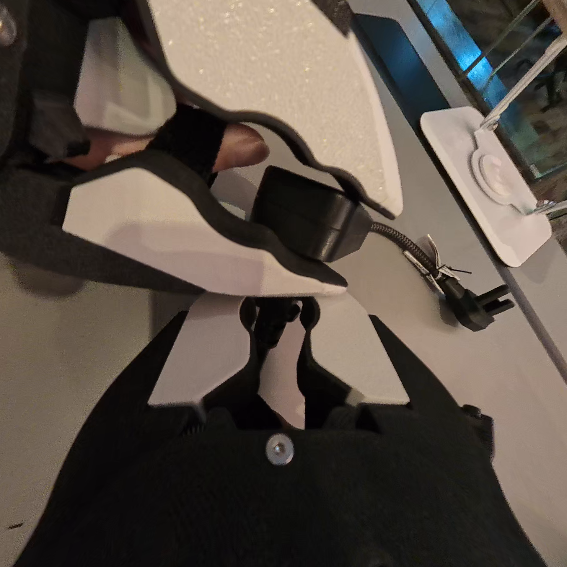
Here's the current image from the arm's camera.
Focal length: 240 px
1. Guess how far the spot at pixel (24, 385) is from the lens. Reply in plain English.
Depth: 11.5 cm.
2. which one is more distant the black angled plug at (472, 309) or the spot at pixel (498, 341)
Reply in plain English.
The spot at pixel (498, 341), it's more distant.
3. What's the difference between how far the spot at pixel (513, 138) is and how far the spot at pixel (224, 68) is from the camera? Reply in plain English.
Just about 218.5 cm.
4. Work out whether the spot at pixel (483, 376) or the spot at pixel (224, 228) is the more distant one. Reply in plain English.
The spot at pixel (483, 376), I'd say.
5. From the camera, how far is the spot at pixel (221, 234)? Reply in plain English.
7.0 cm from the camera.
